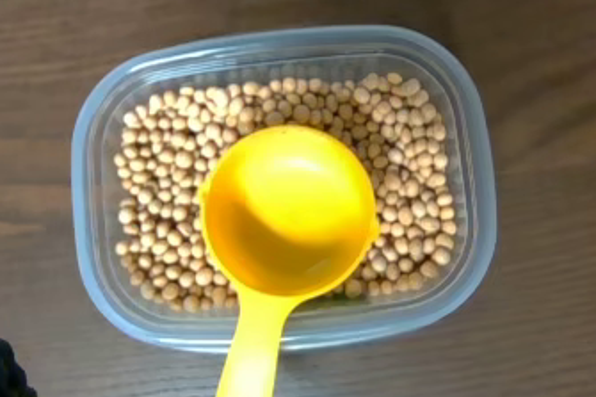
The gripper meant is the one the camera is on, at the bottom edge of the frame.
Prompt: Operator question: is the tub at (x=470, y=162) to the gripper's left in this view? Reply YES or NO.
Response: NO

